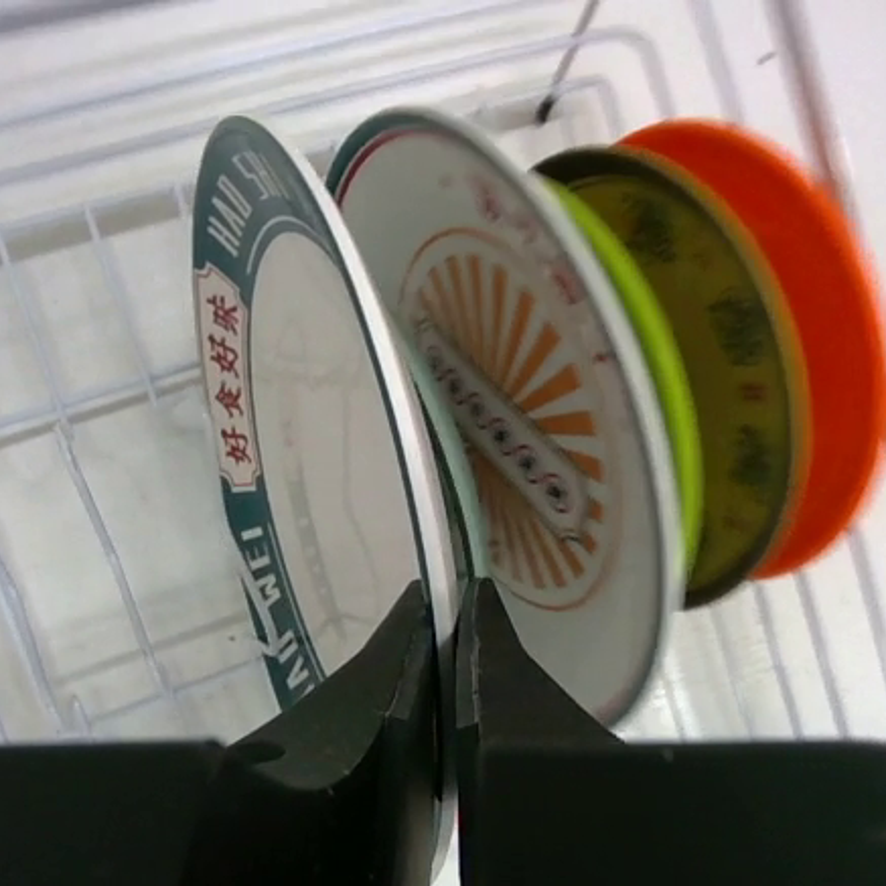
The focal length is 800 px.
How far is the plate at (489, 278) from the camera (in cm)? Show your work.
Actual size: about 14.0 cm
Edges: (419, 110), (651, 667)
Size in the image = sqrt((651 - 419)^2 + (667 - 110)^2) = 603 px
Distance from the camera = focal length * actual size / size in the image = 800 * 14.0 / 603 = 18.6 cm
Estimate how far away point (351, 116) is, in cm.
31.4
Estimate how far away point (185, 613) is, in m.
0.311
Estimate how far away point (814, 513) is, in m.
0.229
